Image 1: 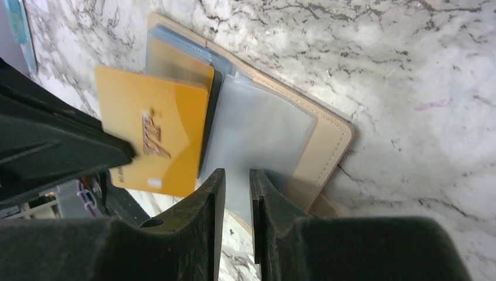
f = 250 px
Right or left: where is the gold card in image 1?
left
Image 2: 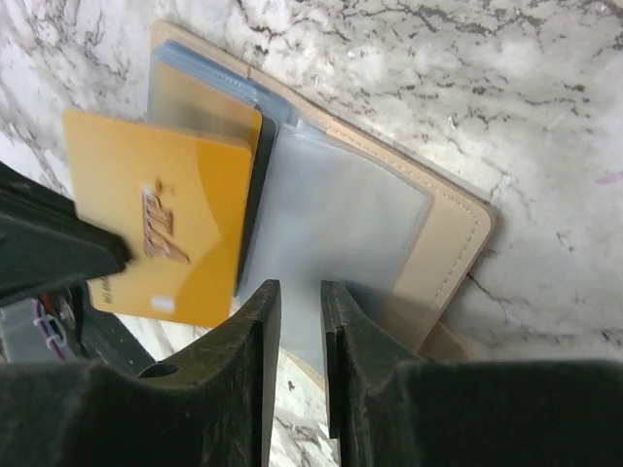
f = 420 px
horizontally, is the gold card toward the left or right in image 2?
left
